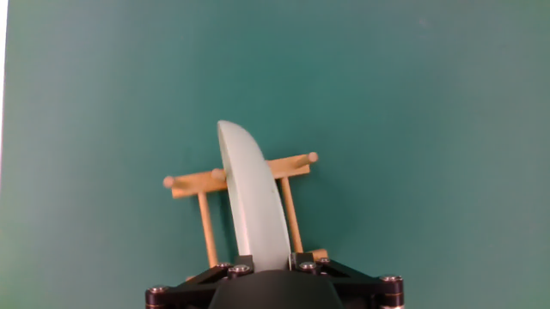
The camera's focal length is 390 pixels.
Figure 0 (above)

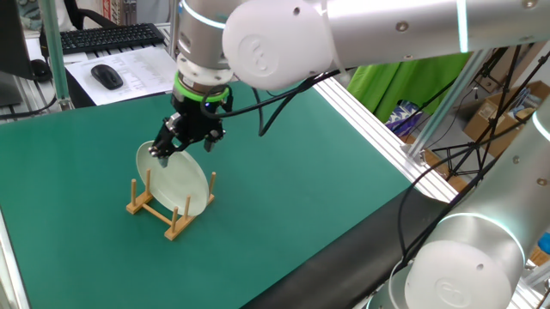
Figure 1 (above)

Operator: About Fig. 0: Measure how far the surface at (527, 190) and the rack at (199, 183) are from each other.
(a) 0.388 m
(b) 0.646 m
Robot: (a)
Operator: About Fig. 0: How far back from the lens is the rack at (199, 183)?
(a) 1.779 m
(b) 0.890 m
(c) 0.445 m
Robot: (c)
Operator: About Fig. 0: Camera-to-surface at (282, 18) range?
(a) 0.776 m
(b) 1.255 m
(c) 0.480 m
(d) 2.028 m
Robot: (c)
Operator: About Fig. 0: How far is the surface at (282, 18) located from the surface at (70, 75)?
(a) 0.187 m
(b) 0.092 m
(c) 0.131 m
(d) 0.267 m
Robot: (d)
